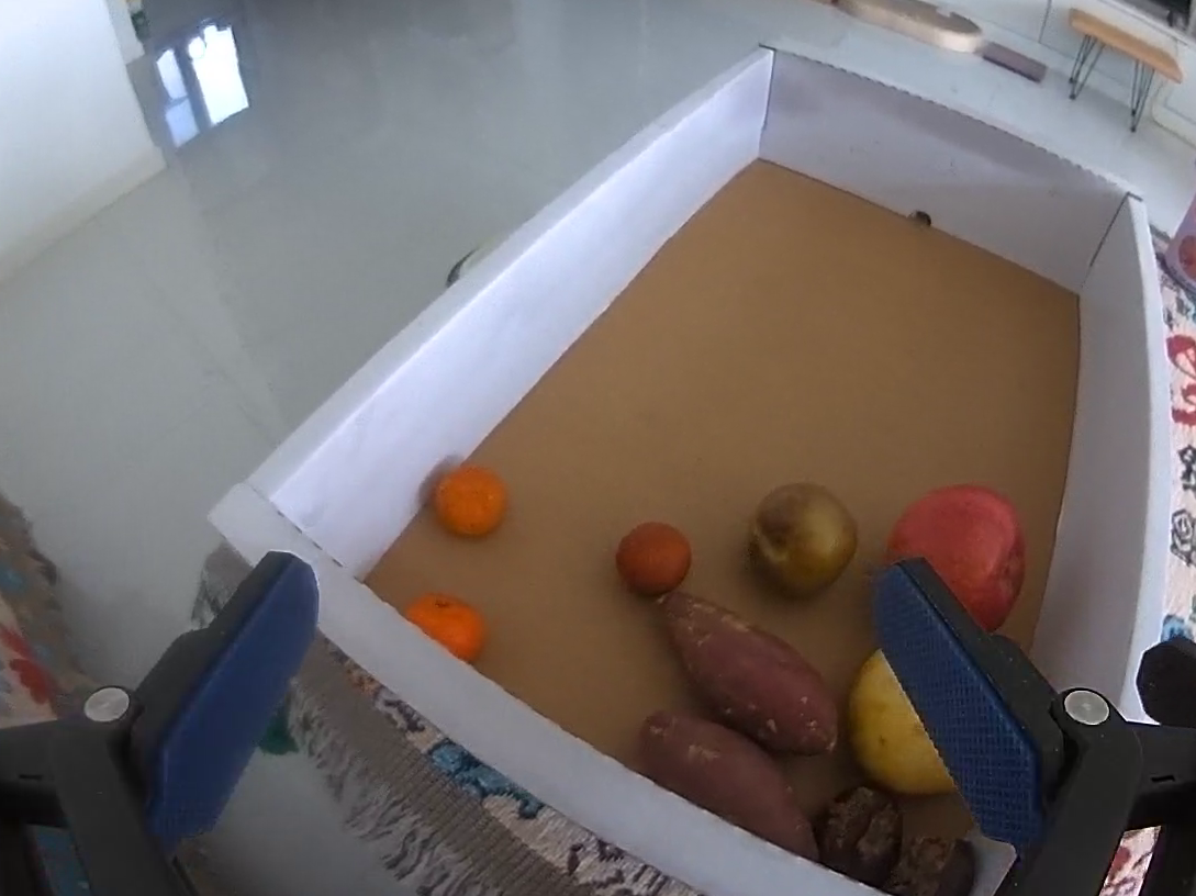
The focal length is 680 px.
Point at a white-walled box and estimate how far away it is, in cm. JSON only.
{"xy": [341, 490], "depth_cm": 23.8}
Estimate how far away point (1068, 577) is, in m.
0.249
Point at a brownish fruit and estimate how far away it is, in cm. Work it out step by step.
Pixel: (805, 534)
Edge pixels: (764, 574), (838, 500)
Size in pixels = √((838 - 764)² + (574 - 500)²) = 105 px
True size ≈ 4.2 cm
Distance = focal length · true size / size in pixels = 680 · 4.2 / 105 = 27.2 cm
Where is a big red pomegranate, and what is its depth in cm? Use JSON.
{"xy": [963, 529], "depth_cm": 23.0}
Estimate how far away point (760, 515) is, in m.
0.269
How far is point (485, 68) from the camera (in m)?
1.911
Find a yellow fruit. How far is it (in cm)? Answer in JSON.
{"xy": [890, 742], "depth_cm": 19.7}
